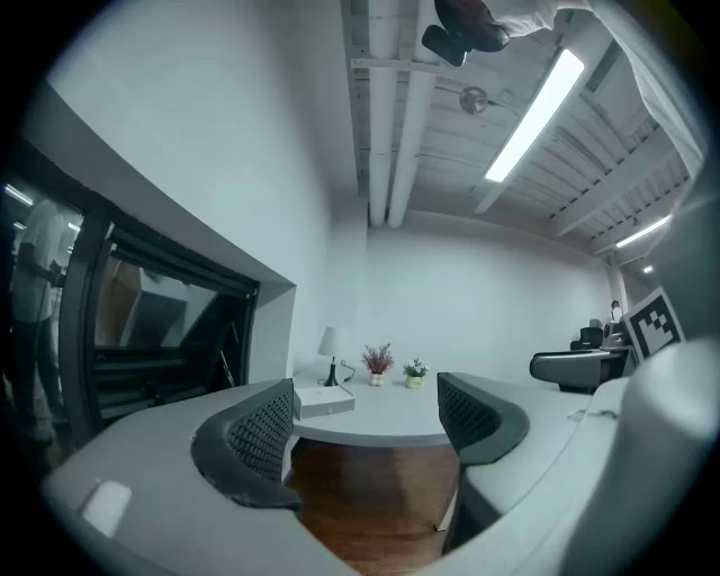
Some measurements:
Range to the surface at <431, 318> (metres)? 1.68 m
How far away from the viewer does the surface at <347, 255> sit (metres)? 1.72 m
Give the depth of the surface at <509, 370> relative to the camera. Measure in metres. 1.46 m
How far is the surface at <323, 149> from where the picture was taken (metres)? 1.22 m
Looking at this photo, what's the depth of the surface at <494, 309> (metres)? 1.64 m
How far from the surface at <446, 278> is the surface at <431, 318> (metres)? 0.49 m
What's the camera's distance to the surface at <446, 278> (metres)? 1.76 m
